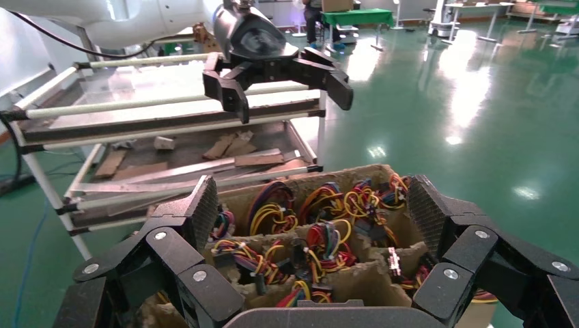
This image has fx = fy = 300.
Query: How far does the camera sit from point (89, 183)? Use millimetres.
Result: 1310 millimetres.
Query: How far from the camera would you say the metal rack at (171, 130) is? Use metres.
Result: 1.041 metres.
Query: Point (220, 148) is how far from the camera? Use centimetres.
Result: 157.4 centimetres.
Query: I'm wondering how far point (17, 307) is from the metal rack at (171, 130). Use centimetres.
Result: 99.7 centimetres.
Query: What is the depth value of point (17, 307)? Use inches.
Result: 47.3 inches.
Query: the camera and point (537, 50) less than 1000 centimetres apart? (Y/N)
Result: Y.
